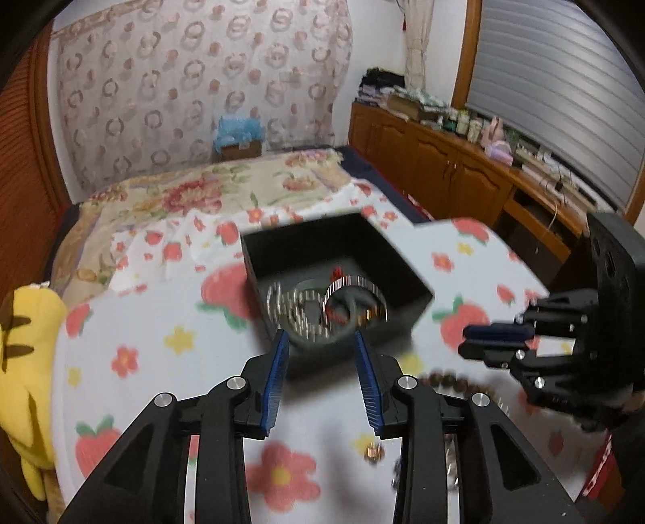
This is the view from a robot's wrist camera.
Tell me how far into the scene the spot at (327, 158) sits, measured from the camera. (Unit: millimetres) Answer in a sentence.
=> The spot at (327, 158) lies at roughly 1222 millimetres from the camera.
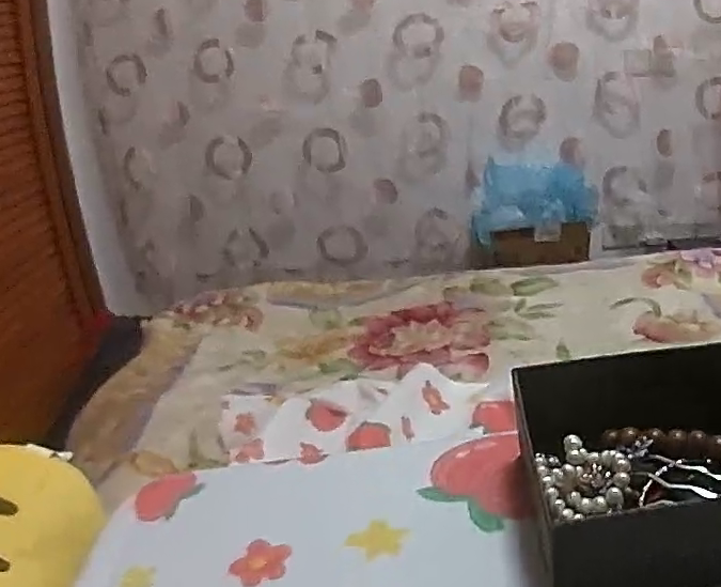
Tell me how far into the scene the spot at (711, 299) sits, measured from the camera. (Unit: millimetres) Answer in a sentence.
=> The spot at (711, 299) lies at roughly 1147 millimetres from the camera.
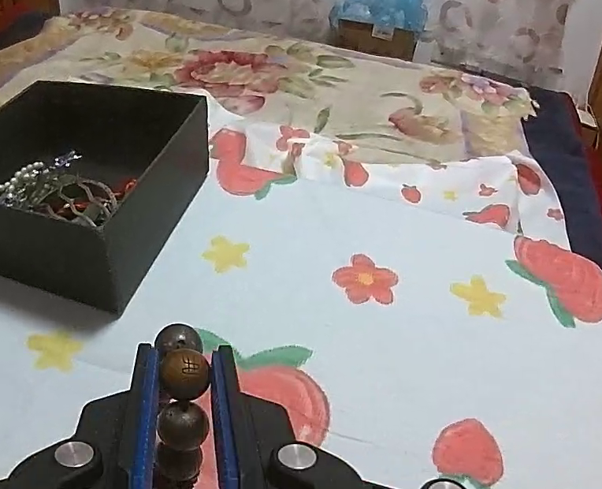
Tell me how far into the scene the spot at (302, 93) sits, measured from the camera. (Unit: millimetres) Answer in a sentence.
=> The spot at (302, 93) lies at roughly 1064 millimetres from the camera.
